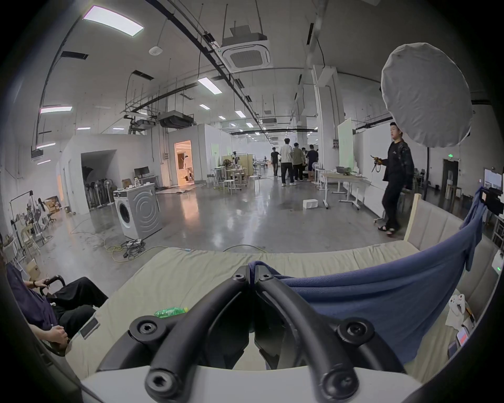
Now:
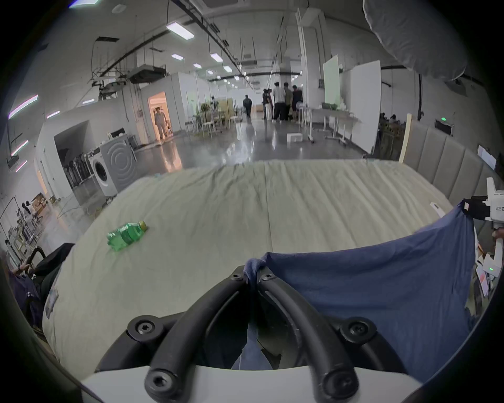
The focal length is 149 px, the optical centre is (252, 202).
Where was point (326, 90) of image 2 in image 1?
[340, 152]
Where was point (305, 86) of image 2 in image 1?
[320, 146]
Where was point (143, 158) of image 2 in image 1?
[164, 203]
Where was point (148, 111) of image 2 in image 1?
[173, 156]
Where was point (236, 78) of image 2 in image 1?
[257, 133]
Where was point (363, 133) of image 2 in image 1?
[375, 196]
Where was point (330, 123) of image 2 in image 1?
[344, 184]
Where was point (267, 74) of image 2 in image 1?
[285, 131]
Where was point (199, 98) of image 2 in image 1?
[222, 150]
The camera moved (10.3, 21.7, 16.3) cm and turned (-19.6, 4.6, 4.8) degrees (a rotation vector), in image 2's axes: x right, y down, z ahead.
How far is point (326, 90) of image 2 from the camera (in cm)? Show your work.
Match in image 1: (340, 152)
Lens distortion: too large to triangulate
Estimated depth ≈ 305.5 cm
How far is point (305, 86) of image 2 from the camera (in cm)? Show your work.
Match in image 1: (320, 146)
Lens distortion: too large to triangulate
Estimated depth ≈ 425.9 cm
